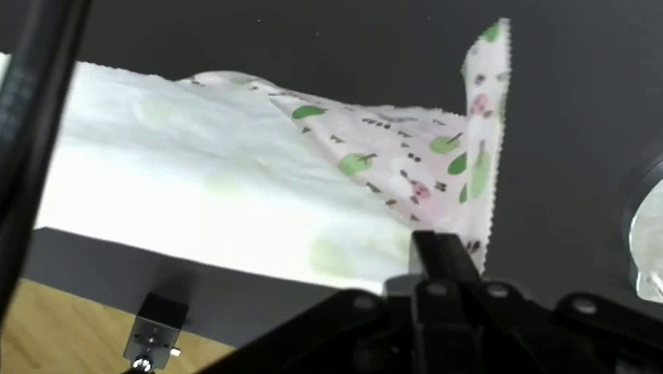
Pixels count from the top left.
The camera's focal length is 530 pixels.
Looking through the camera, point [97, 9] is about 16 inches away.
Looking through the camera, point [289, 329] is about 4 inches away.
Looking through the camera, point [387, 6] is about 16 inches away.
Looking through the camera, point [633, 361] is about 4 inches away.
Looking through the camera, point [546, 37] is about 16 inches away.
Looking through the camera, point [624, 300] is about 21 inches away.
